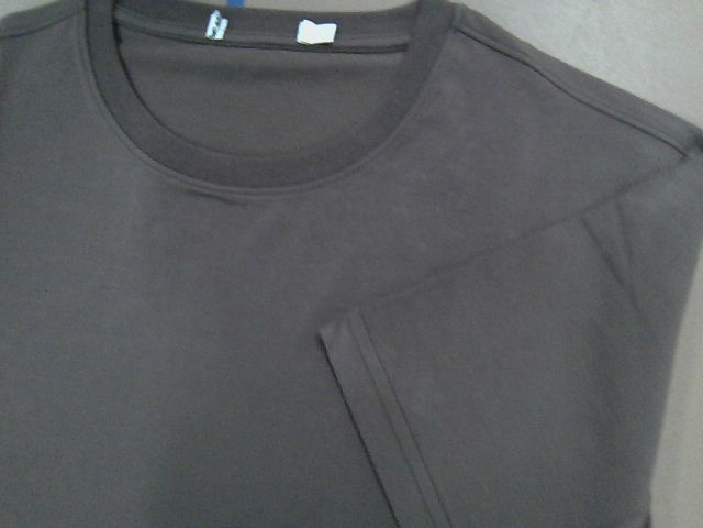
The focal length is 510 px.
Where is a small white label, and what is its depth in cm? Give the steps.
Pixel: (311, 33)
Endpoints: (297, 30), (334, 35)
Apparent size = √((334 - 297)² + (35 - 30)²) = 37 px
True size ≈ 2.0 cm
Depth = focal length · true size / apparent size = 510 · 2.0 / 37 = 27.6 cm
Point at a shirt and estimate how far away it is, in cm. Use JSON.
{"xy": [357, 277], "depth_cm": 24.5}
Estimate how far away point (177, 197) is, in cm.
25.8
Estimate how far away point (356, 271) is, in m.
0.25
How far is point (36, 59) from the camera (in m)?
0.28
